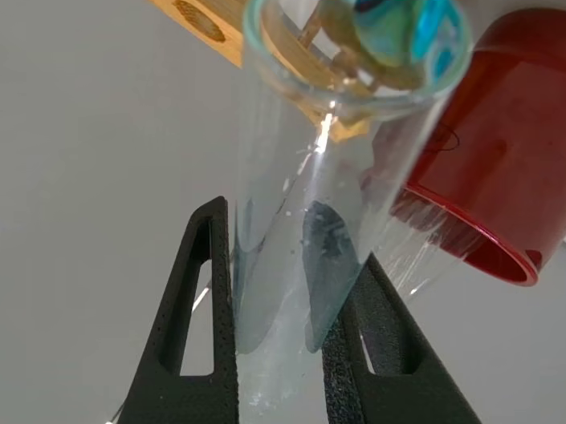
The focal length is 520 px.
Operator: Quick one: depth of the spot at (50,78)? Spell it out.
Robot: Three hundred seventy-one millimetres
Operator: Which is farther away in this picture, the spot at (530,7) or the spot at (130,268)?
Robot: The spot at (130,268)
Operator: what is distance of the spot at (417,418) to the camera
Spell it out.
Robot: Seventy-five millimetres
